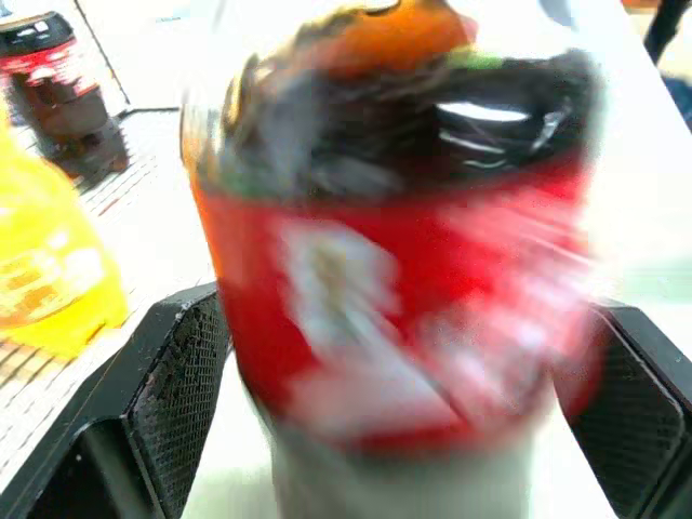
Prompt: In terms of distance from the camera, does point (640, 324) exceed point (22, 236)? True or false?
Response: false

Prompt: Say how far point (176, 502) is from point (640, 324). Use m. Leave out the unit.
Response: 0.08

Prompt: Is it more than 0.025 m from the camera to point (145, 394)? True or false?
Response: true

